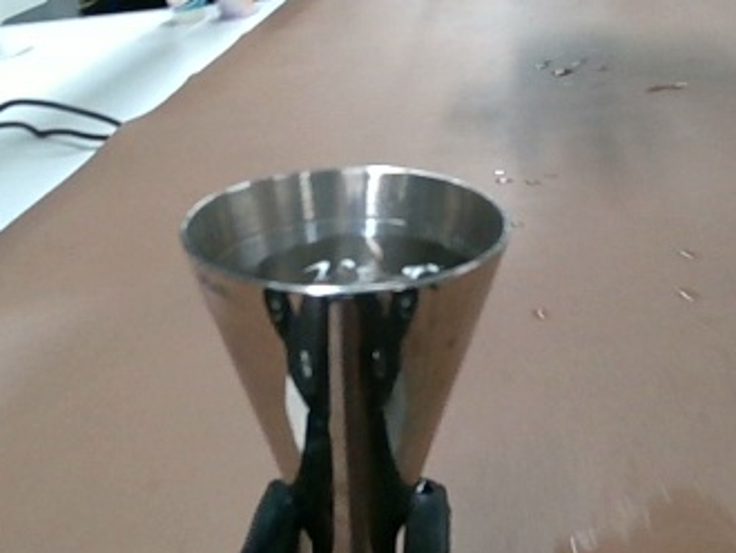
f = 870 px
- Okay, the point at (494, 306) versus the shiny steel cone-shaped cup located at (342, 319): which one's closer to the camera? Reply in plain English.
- Weighing the point at (494, 306) against the shiny steel cone-shaped cup located at (342, 319) for camera distance, the nearer is the shiny steel cone-shaped cup located at (342, 319).
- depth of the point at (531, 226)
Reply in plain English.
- From the viewpoint of this photo, the point at (531, 226) is 19.5 inches away.
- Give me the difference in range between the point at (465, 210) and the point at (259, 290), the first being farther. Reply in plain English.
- Depth-wise, the point at (465, 210) exceeds the point at (259, 290) by 1.0 inches.
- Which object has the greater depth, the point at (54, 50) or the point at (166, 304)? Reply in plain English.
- Comparing the point at (54, 50) with the point at (166, 304), the object at greater depth is the point at (54, 50).
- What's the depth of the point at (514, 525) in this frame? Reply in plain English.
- The camera's distance to the point at (514, 525) comes out to 11.6 inches.
